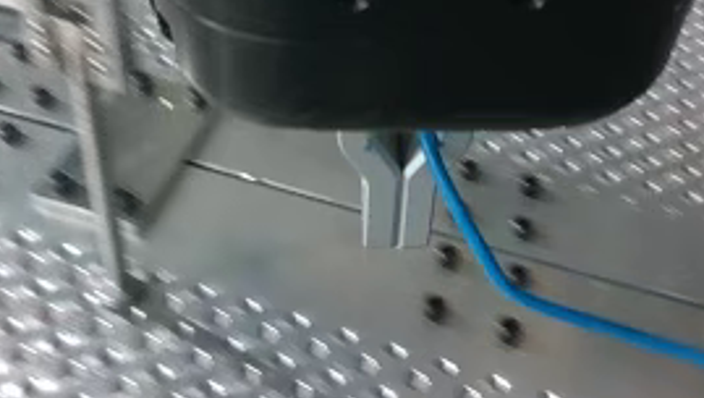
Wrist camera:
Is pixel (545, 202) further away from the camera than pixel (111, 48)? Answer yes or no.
Yes

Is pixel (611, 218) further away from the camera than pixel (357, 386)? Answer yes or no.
Yes

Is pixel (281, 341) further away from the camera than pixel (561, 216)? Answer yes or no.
No

